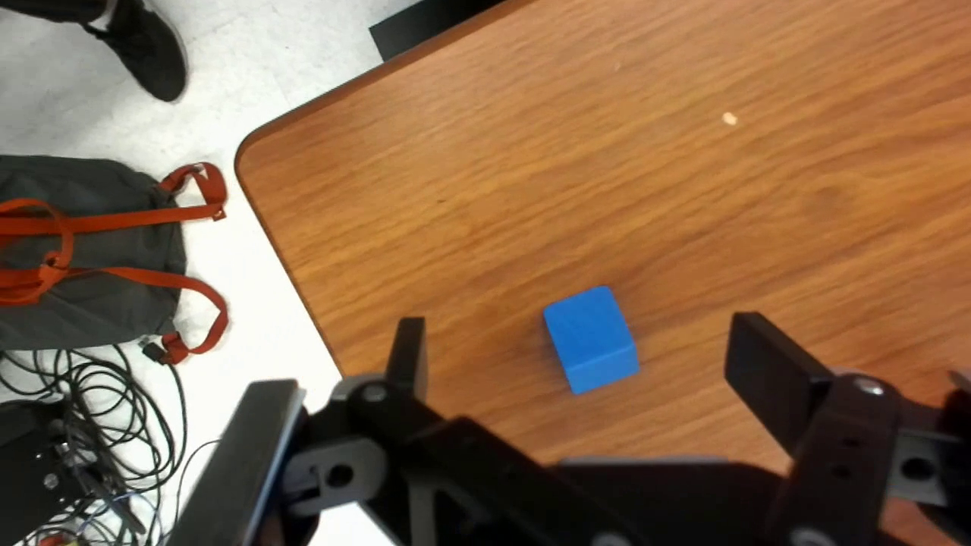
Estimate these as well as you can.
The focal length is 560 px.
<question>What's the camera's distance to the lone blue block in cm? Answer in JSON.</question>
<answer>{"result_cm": 21.6}</answer>
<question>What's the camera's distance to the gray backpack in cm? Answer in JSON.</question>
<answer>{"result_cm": 90.2}</answer>
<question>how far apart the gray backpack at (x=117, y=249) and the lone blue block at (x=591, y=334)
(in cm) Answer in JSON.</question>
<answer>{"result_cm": 93.8}</answer>
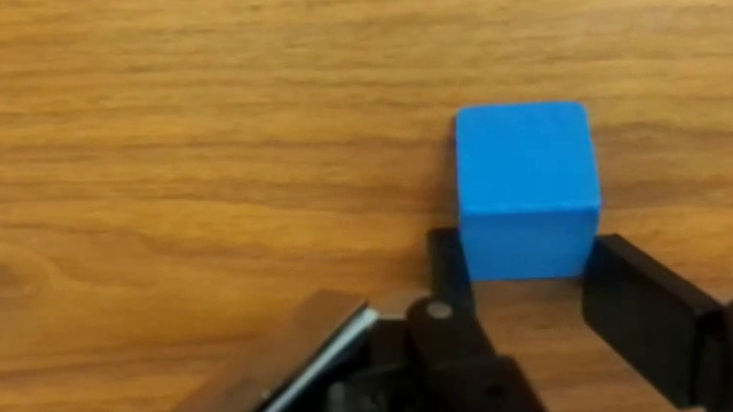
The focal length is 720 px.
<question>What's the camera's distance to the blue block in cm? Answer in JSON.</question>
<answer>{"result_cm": 15.5}</answer>
